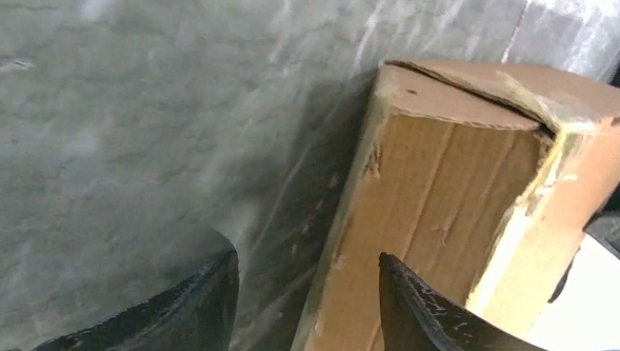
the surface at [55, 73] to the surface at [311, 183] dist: 4 inches
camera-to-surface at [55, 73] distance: 4 inches
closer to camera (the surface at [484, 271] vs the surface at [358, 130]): the surface at [484, 271]
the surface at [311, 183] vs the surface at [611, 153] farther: the surface at [611, 153]
